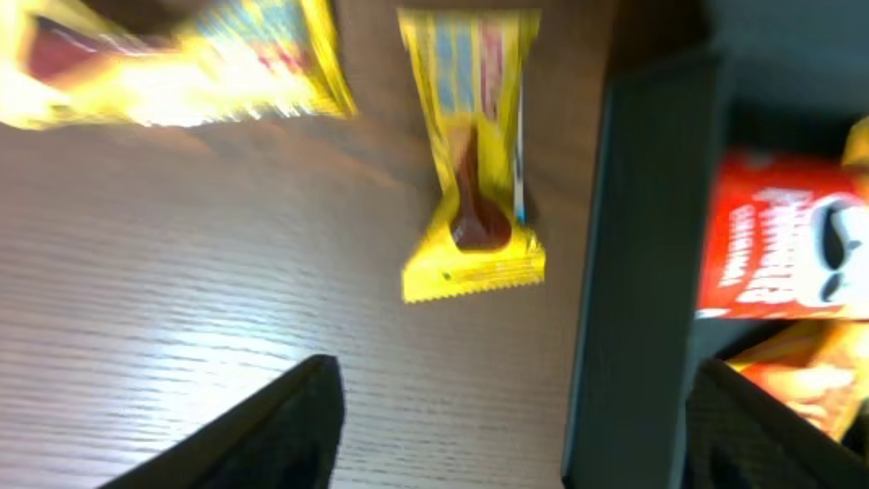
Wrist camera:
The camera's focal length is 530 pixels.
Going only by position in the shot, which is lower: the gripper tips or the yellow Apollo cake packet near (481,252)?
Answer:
The gripper tips
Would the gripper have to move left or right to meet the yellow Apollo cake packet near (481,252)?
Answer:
Left
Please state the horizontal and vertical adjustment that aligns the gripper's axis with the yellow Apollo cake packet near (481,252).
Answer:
0.4 inches to the left / 1.2 inches down
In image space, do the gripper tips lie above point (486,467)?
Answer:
Yes
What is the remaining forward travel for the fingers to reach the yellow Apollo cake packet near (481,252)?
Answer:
3.7 inches
